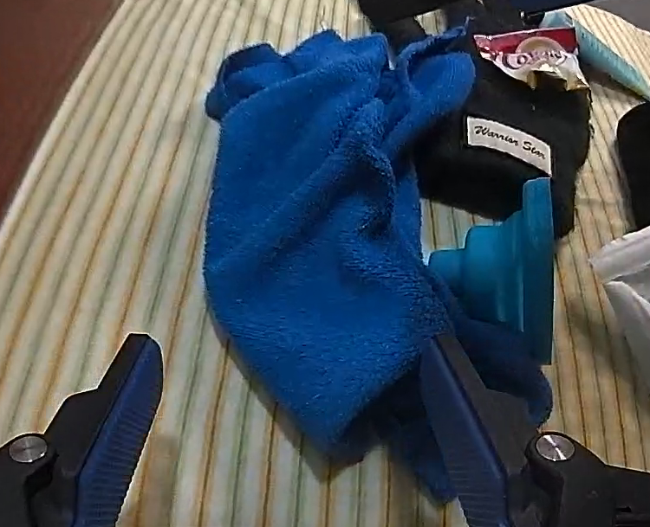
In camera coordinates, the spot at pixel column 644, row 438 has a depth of 166 mm.
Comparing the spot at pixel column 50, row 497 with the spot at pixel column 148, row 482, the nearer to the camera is the spot at pixel column 50, row 497.
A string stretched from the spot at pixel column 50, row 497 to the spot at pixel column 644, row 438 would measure 190 mm.
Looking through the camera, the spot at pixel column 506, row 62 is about 248 mm away.
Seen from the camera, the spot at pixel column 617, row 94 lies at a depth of 288 mm.
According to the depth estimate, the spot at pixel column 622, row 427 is 168 mm from the camera.
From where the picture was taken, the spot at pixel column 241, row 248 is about 161 mm away.
